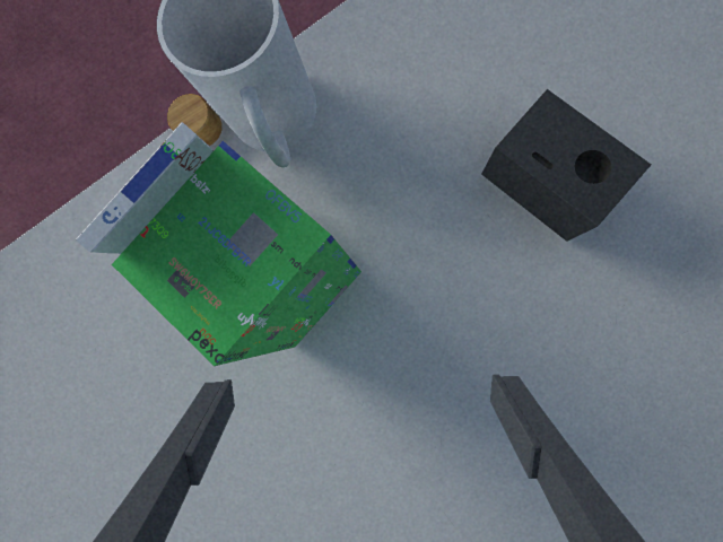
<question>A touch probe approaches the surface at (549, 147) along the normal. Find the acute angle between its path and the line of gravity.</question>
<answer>0°</answer>
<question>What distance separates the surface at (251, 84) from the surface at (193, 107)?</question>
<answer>10.1 centimetres</answer>
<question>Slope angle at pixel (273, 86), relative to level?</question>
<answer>90°</answer>
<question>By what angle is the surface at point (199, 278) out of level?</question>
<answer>0°</answer>
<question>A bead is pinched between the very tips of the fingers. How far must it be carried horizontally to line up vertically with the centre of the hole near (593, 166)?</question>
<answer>18.2 centimetres</answer>
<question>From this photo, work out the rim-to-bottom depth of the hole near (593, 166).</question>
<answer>1.7 centimetres</answer>
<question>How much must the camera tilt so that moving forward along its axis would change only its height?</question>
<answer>9°</answer>
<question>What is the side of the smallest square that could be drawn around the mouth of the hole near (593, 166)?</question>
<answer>2.3 centimetres</answer>
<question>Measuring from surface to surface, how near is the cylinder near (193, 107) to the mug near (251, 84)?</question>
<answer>0.8 centimetres</answer>
